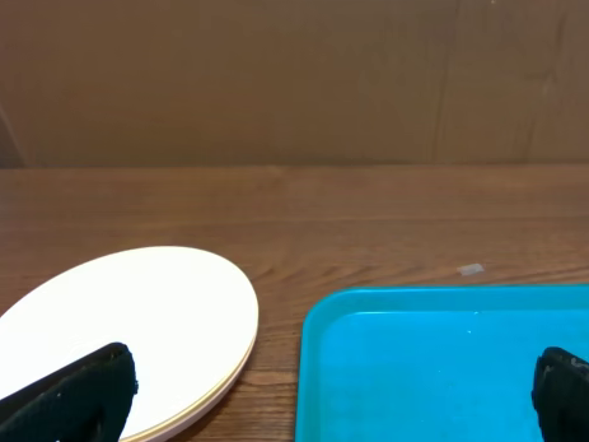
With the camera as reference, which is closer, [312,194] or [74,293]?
[74,293]

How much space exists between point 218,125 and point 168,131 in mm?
75

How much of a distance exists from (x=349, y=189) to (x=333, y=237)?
12.1cm

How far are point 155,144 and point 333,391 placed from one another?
485mm

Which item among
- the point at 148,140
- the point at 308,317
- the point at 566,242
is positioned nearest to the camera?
the point at 308,317

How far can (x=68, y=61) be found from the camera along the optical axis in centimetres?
58.0

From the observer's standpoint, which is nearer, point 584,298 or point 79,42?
point 584,298

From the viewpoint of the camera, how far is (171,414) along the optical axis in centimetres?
24.5

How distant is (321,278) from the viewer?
0.384 metres

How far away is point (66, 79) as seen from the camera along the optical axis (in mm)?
594

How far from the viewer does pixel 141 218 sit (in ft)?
1.645

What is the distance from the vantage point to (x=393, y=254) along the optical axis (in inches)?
16.23

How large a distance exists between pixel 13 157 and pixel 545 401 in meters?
0.767

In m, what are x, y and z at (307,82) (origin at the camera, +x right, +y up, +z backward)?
(0.018, 0.190, -0.564)

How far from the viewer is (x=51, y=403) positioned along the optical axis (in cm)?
7.3

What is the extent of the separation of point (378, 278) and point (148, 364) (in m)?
0.202

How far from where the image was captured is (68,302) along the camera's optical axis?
35.0cm

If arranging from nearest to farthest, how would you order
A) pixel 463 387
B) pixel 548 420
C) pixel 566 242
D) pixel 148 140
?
pixel 548 420, pixel 463 387, pixel 566 242, pixel 148 140

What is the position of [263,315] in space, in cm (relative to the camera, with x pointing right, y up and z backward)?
(-2.4, -7.8, -34.7)

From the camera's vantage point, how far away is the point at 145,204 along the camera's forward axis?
20.88 inches

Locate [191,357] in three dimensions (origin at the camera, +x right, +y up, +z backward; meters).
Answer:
(-0.073, -0.097, -0.304)

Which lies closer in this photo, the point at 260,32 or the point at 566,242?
the point at 566,242

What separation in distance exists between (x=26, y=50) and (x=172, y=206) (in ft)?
0.973
